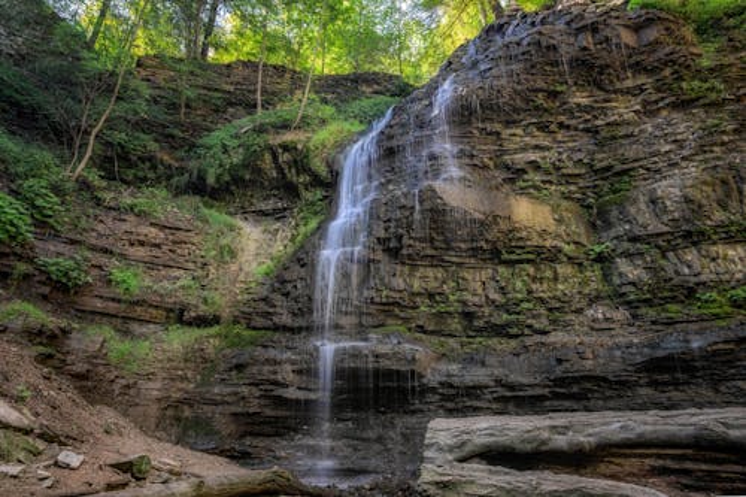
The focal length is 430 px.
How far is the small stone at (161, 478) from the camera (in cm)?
520.5
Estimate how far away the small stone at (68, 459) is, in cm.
491.8
